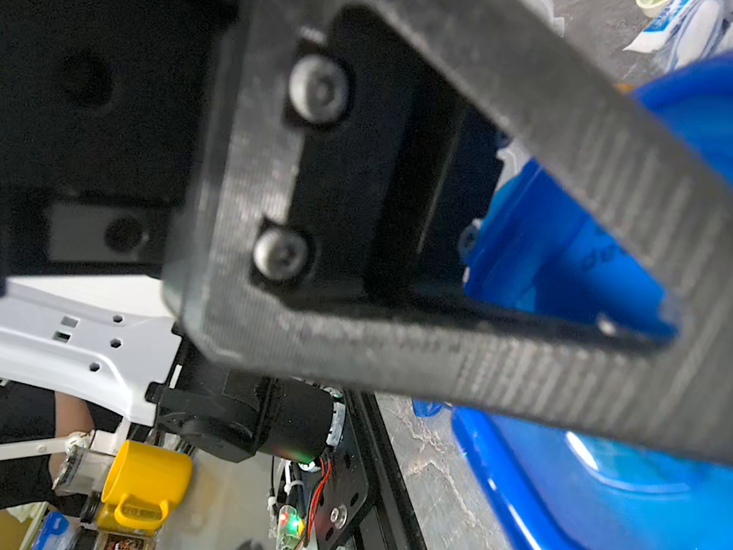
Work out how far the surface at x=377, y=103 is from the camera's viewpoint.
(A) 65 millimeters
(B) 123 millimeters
(A) 65 millimeters
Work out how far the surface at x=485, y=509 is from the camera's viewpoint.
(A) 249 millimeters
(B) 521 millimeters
(A) 249 millimeters
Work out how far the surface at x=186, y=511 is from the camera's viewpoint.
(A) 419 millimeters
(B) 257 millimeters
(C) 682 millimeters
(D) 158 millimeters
(C) 682 millimeters
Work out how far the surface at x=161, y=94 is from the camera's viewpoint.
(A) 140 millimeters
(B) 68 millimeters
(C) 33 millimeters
(B) 68 millimeters
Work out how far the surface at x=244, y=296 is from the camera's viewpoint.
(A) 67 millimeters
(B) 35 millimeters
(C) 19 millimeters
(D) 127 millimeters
(A) 67 millimeters
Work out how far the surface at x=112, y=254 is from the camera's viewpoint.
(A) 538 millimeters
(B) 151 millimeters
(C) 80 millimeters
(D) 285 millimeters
(C) 80 millimeters
